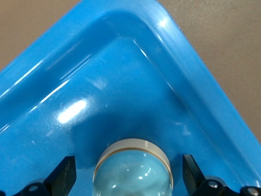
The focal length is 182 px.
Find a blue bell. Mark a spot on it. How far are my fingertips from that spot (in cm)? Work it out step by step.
Where the fingertips would meet: at (129, 158), depth ≈ 16.4 cm
Blue bell: at (133, 176), depth ≈ 11.7 cm
Forward = object depth - fingertip depth = 11.7 - 16.4 = -4.7 cm
Right of the fingertips ≈ 0.6 cm
Down from the fingertips ≈ -0.5 cm
Distance = sqrt(forward^2 + right^2 + down^2) = sqrt((-4.7)^2 + 0.6^2 + (-0.5)^2) = 4.8 cm
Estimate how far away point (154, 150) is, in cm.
13.5
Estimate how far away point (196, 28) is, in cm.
13.4
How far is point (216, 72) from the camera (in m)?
0.139
